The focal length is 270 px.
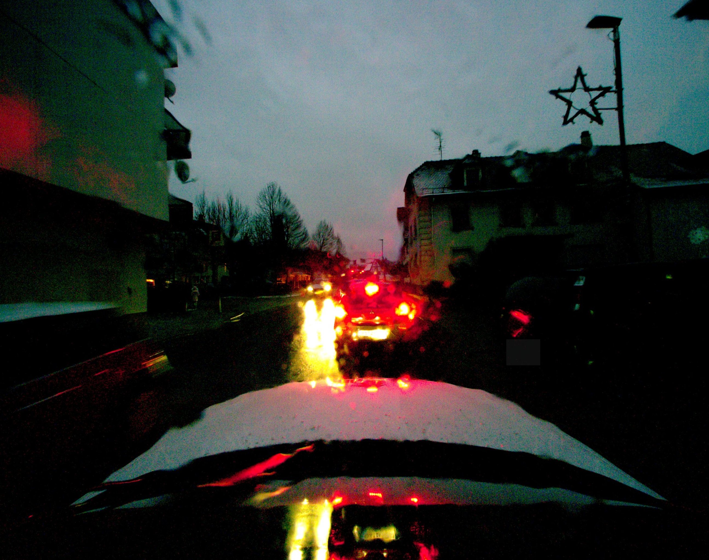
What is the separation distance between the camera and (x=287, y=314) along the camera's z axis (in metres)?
12.1

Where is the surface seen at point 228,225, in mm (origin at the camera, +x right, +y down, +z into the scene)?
(-6471, -2582, 13152)

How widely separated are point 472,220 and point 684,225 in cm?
1091

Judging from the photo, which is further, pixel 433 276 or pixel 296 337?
pixel 433 276

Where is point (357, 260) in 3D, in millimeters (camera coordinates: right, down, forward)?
(-673, -4612, 71207)

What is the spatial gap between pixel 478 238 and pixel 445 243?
206 centimetres

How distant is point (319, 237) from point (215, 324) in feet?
125

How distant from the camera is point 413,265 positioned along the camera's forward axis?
2273 centimetres

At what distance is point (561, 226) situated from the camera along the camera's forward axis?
16.4 meters

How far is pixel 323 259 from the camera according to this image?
160ft

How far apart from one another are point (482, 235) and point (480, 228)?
48cm

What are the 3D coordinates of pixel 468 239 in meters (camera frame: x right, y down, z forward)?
(6.94, -2.47, 16.88)

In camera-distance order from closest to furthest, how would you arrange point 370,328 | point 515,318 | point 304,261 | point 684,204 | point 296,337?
1. point 515,318
2. point 370,328
3. point 296,337
4. point 684,204
5. point 304,261

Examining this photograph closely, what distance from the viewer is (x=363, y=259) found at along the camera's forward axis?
64.1m

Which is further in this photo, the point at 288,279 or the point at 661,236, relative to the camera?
the point at 288,279

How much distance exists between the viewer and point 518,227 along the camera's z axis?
1662 cm

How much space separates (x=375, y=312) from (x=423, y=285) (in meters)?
12.5

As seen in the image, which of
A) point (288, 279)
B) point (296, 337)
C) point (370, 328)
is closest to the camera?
point (370, 328)

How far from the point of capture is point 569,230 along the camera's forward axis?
16.3 m

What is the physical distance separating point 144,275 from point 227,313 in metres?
4.12

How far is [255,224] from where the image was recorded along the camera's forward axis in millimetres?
25639

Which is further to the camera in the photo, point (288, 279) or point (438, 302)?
point (288, 279)

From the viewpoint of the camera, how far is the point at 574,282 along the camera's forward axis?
328 centimetres
